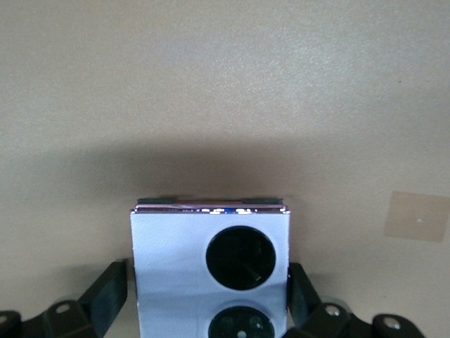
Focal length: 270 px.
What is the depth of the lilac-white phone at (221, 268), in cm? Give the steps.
Actual span ≈ 7.3 cm
Endpoints: (134, 268), (287, 268)
Apparent span = 287 − 134 = 153 px
Depth = focal length × actual span / apparent span = 270 × 7.3 / 153 = 12.9 cm
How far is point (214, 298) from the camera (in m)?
0.13
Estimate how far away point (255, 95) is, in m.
0.13
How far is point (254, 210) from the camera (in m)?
0.13
